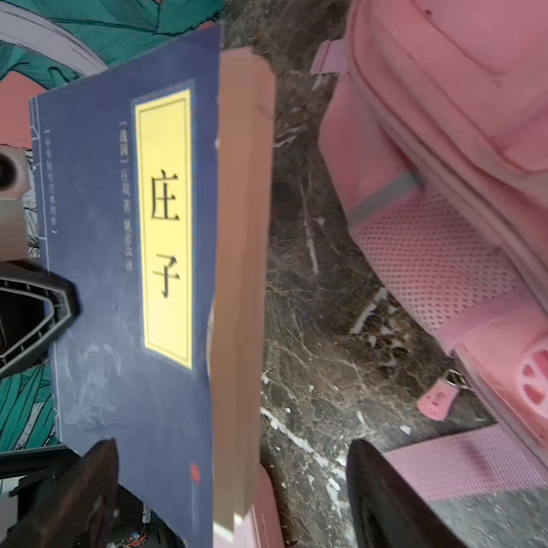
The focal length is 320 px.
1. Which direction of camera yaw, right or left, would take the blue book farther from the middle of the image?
Right
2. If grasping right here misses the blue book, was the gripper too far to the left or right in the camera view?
Right
